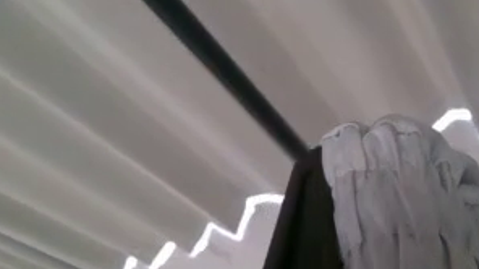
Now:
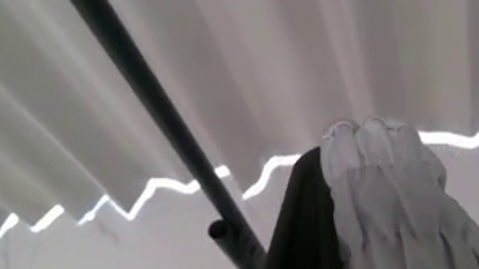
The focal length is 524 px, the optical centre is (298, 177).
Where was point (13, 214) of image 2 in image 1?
[131, 257]
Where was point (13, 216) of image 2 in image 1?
[131, 258]
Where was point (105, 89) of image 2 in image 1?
[191, 117]
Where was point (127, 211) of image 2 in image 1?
[233, 233]
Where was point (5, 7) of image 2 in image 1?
[89, 62]
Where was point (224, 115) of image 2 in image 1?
[305, 117]
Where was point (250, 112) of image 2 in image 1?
[330, 108]
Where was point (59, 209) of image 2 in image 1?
[171, 245]
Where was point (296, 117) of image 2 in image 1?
[375, 98]
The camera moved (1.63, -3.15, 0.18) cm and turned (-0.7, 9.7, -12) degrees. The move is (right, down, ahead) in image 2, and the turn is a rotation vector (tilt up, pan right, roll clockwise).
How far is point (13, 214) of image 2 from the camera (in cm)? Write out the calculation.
Match in image 1: (131, 257)
Lens distortion: small
Without the rotation = (131, 257) rotated by (0.7, -9.7, 12) degrees = (14, 207)
Parallax in y = 207 - 214 = -7 px, too small to triangulate
Estimated depth ≈ 162.9 cm
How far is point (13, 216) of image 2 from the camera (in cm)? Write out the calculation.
Match in image 1: (131, 258)
Lens distortion: small
Without the rotation = (131, 258) rotated by (0.7, -9.7, 12) degrees = (14, 208)
Parallax in y = 208 - 216 = -8 px, too small to triangulate
Estimated depth ≈ 165.5 cm
